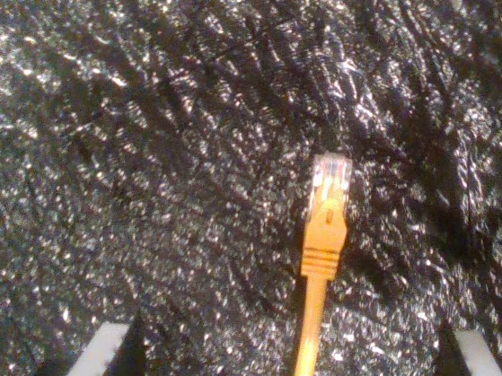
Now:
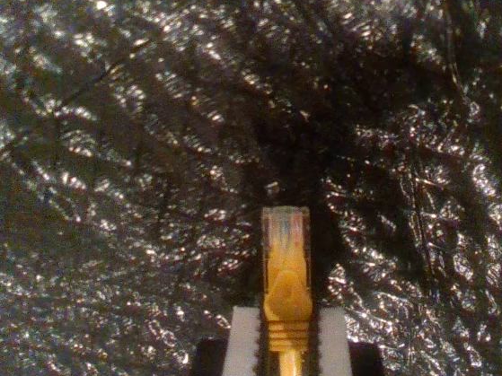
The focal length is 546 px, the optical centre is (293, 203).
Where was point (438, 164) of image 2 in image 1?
[490, 155]
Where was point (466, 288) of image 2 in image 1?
[500, 275]
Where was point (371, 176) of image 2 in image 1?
[432, 155]
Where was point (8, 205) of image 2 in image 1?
[147, 129]
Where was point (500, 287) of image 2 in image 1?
out of view
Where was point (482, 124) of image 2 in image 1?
out of view
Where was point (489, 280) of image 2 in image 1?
out of view
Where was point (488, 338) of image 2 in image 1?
out of view
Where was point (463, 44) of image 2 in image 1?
out of view
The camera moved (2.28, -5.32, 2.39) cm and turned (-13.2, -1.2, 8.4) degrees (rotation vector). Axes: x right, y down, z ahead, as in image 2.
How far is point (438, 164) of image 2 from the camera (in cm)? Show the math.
Match in image 1: (490, 155)
Lens distortion: small
Without the rotation = (490, 155) rotated by (13.2, 1.2, -8.4) degrees = (495, -9)
Shift in y = -9 - 164 = -173 px
Pixels from centre = -9 - 203 = -212 px
Depth = (focal length * move down - pixels from centre * move ahead) / shift = (546 * (-5.32) - (-212) * 2.39) / (-173) = (-2904.72 - (-506.68)) / (-173) = -2398.04 / (-173) = 13.9 cm
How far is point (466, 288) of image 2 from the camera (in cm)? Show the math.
Match in image 1: (500, 275)
Lens distortion: small
Without the rotation = (500, 275) rotated by (13.2, 1.2, -8.4) degrees = (513, 117)
Shift in y = 117 - 288 = -171 px
Pixels from centre = 117 - 203 = -86 px
Depth = (focal length * move down - pixels from centre * move ahead) / shift = (546 * (-5.32) - (-86) * 2.39) / (-171) = (-2904.72 - (-205.54)) / (-171) = -2699.18 / (-171) = 15.8 cm
